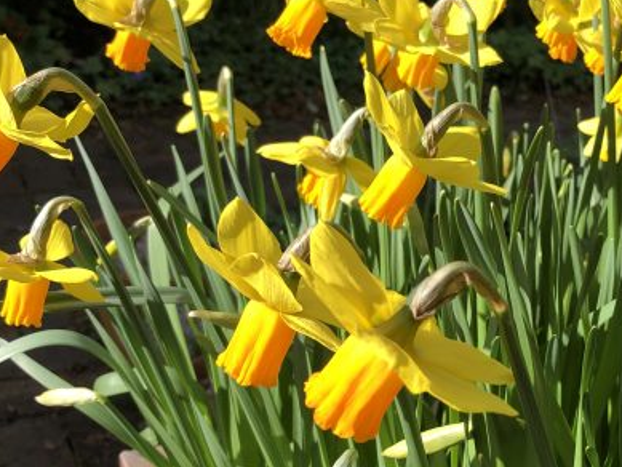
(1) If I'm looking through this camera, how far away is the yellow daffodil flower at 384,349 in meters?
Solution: 0.489 m.
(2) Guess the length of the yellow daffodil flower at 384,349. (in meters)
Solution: 0.076 m.
